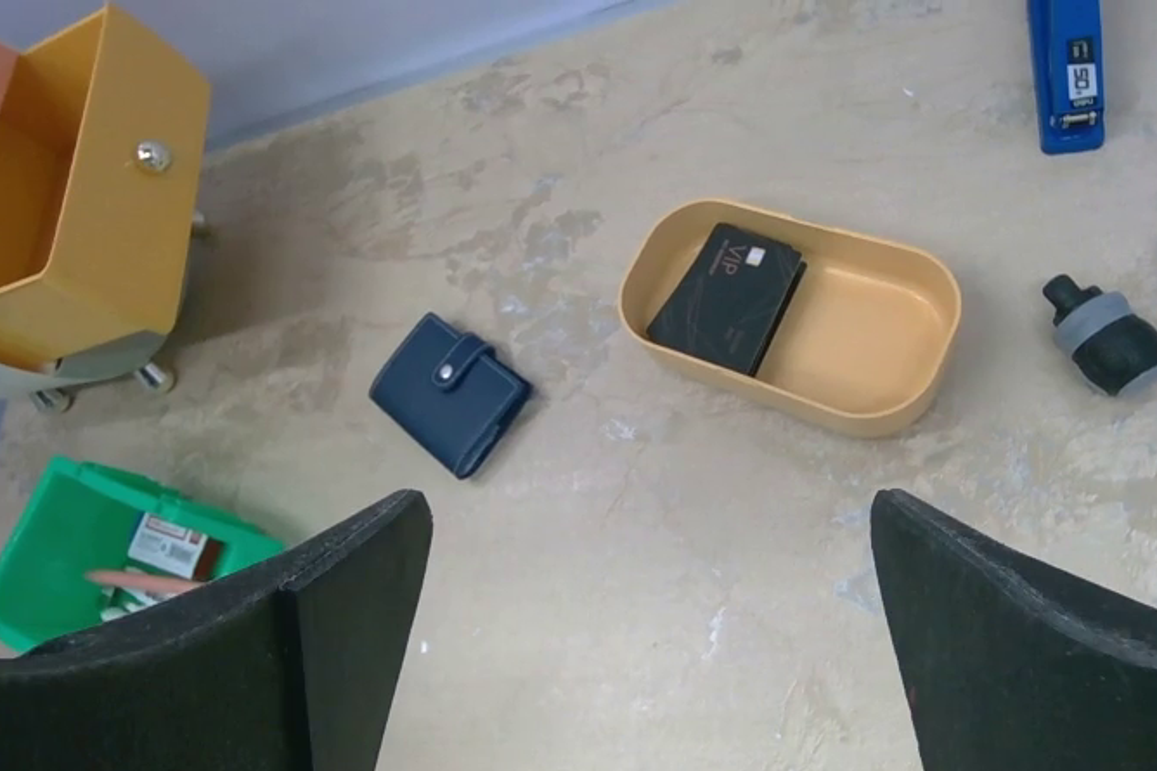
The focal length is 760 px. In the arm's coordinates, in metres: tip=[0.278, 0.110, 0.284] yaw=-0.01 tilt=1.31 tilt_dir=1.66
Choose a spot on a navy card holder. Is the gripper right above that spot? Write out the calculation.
Navy card holder: pixel (451, 394)
Where the gripper would land: (834, 649)
Gap right in the image ≈ -0.231 m
Gap up in the image ≈ 0.168 m
Image right, in the arm's axes = (cos(yaw), sin(yaw)) = (cos(-0.01), sin(-0.01)) = (1.000, -0.010)
Image up, in the arm's axes = (-sin(yaw), cos(yaw)) = (0.010, 1.000)
Move = gap right * image right + gap up * image up = -0.231 * (1.000, -0.010) + 0.168 * (0.010, 1.000) = (-0.229, 0.170) m
Target = tip + move = (0.278, 0.110) + (-0.229, 0.170) = (0.049, 0.280) m
Length of the move = sqrt((-0.229)^2 + 0.170^2) = 0.285 m
Lined up (within 0.02 m)? 0.285 >= 0.02, so no
